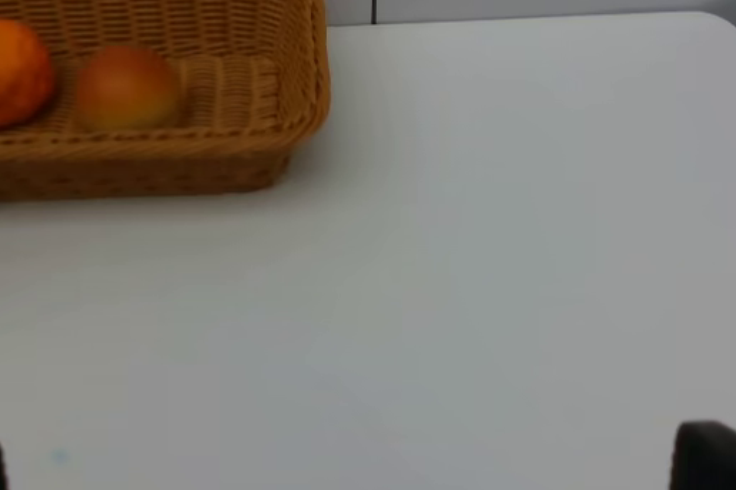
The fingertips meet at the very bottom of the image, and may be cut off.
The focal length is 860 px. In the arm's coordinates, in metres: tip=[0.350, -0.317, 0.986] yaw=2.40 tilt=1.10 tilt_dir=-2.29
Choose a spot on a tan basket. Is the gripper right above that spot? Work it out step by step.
Tan basket: pixel (308, 59)
Going straight down, the gripper lands: below the image
Gap right in the image ≈ -0.014 m
Gap up in the image ≈ 0.375 m
Image right, in the arm's axes = (cos(yaw), sin(yaw)) = (cos(2.40), sin(2.40)) = (-0.737, 0.675)
Image up, in the arm's axes = (-sin(yaw), cos(yaw)) = (-0.675, -0.737)
Move = gap right × image right + gap up × image up = -0.014 × (-0.737, 0.675) + 0.375 × (-0.675, -0.737) = (-0.243, -0.286) m
Target = tip + move = (0.350, -0.317) + (-0.243, -0.286) = (0.107, -0.603) m
Distance to move = √((-0.243)² + (-0.286)²) = 0.375 m
Lined up (within 0.02 m)? 0.375 ≥ 0.02, so no
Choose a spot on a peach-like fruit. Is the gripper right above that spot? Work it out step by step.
Peach-like fruit: pixel (126, 86)
Going straight down, the gripper lands: below the image
Gap right in the image ≈ -0.122 m
Gap up in the image ≈ 0.355 m
Image right, in the arm's axes = (cos(yaw), sin(yaw)) = (cos(2.40), sin(2.40)) = (-0.737, 0.675)
Image up, in the arm's axes = (-sin(yaw), cos(yaw)) = (-0.675, -0.737)
Move = gap right × image right + gap up × image up = -0.122 × (-0.737, 0.675) + 0.355 × (-0.675, -0.737) = (-0.150, -0.344) m
Target = tip + move = (0.350, -0.317) + (-0.150, -0.344) = (0.200, -0.661) m
Distance to move = √((-0.150)² + (-0.344)²) = 0.375 m
Lined up (within 0.02 m)? 0.375 ≥ 0.02, so no
